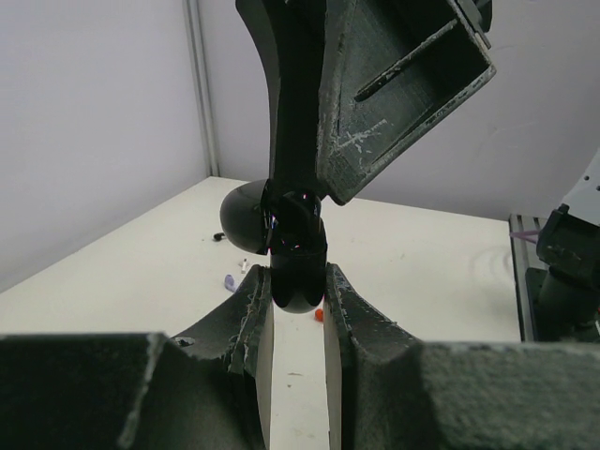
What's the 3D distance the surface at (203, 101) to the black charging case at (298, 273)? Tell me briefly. 87.1 cm
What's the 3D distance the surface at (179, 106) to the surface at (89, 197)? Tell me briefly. 30.2 cm
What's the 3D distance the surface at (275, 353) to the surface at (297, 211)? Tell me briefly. 34.3 cm
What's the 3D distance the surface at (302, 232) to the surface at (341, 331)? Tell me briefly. 5.4 cm
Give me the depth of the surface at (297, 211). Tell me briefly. About 12.9 cm from the camera.
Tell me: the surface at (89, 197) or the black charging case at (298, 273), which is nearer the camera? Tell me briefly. That's the black charging case at (298, 273).
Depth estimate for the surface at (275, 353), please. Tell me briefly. Depth: 43.4 cm.
